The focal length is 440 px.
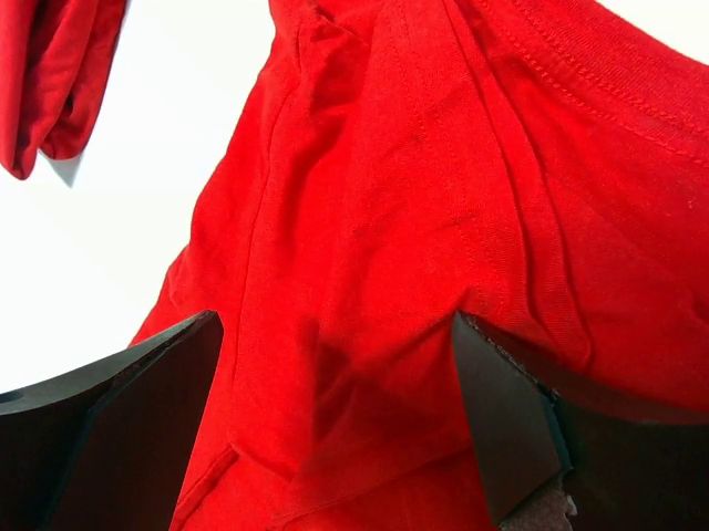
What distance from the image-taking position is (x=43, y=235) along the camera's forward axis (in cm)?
39.6

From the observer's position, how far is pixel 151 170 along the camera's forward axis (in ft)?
0.943

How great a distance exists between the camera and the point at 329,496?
6.66 inches

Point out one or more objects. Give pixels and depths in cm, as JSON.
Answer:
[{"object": "shirt", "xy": [421, 221], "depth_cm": 15.6}]

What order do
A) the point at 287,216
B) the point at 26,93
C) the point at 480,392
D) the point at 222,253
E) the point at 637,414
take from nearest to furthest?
1. the point at 637,414
2. the point at 480,392
3. the point at 287,216
4. the point at 222,253
5. the point at 26,93

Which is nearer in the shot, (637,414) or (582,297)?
(637,414)

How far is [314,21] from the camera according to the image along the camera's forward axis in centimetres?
17.3

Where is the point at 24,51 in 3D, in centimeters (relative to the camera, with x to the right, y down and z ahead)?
(-23.5, -15.7, 30.6)

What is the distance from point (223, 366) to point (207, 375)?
0.085m

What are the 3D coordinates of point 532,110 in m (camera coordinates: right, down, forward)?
(0.057, -0.052, 0.139)

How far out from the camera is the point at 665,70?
11.8cm

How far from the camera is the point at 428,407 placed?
154 millimetres

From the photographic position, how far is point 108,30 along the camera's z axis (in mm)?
322

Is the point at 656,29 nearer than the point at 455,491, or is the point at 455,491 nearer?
the point at 656,29

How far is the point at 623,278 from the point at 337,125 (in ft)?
0.392

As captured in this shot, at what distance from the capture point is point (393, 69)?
158 mm

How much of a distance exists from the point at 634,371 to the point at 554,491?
61 mm

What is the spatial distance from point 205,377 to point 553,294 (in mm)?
109
